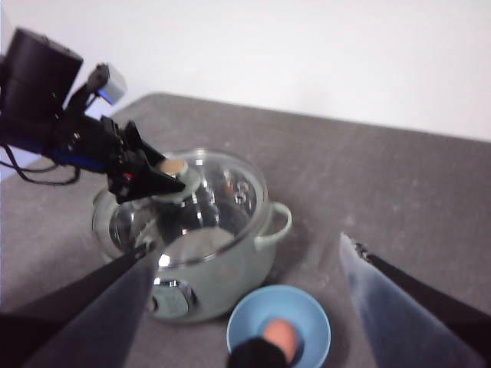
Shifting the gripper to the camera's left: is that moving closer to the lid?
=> Yes.
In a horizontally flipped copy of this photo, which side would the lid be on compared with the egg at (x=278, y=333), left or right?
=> Right.
